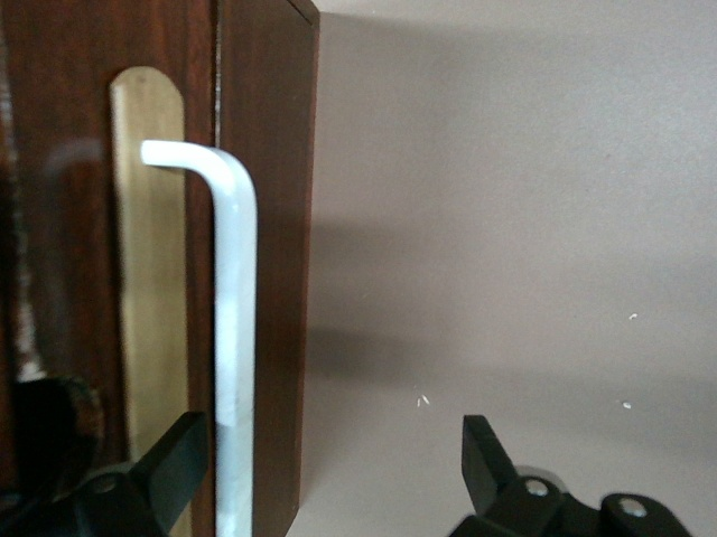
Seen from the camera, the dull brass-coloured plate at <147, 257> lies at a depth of 0.137 metres.
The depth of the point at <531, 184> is 0.248 metres.
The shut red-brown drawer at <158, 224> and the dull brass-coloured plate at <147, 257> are 0.012 metres apart.
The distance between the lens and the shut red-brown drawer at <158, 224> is 0.140 metres.
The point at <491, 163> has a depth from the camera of 0.251 metres.
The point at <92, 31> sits 0.111 metres from the camera.
